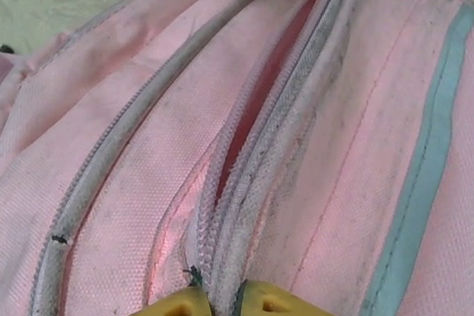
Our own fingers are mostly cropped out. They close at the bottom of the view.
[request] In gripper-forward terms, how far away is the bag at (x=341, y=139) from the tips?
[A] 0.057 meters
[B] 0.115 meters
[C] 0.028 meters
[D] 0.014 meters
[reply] [A]
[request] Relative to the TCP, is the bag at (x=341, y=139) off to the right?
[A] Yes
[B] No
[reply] [A]
